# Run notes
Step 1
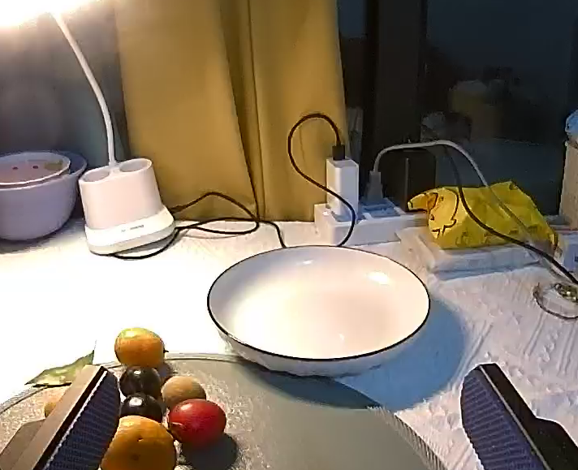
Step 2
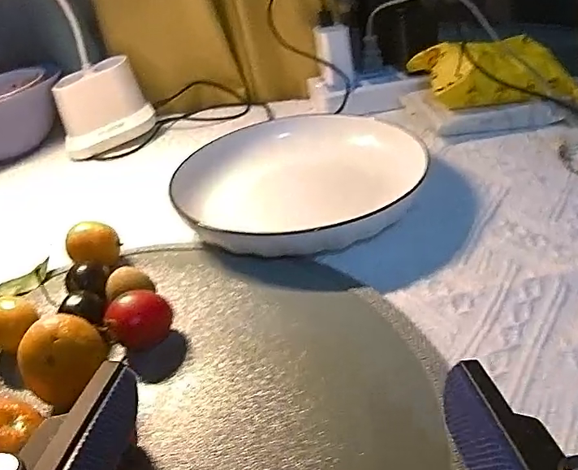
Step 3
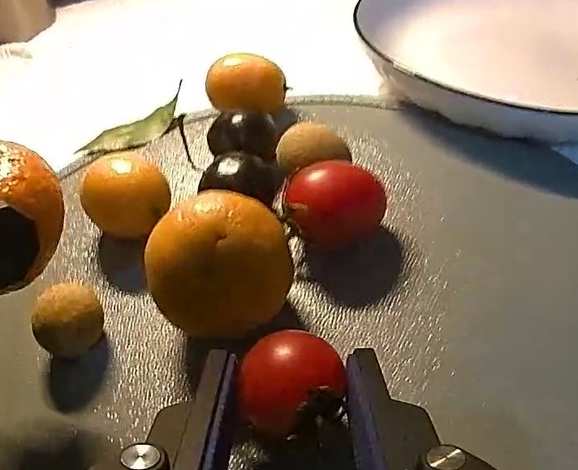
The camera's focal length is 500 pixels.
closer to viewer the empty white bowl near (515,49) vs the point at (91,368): The point at (91,368)
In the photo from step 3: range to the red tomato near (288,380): 0.109 m
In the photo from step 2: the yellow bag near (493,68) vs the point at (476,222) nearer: The point at (476,222)
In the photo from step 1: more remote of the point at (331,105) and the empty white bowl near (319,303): The point at (331,105)
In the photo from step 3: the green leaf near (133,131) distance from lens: 0.240 m
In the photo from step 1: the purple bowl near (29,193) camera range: 0.493 m
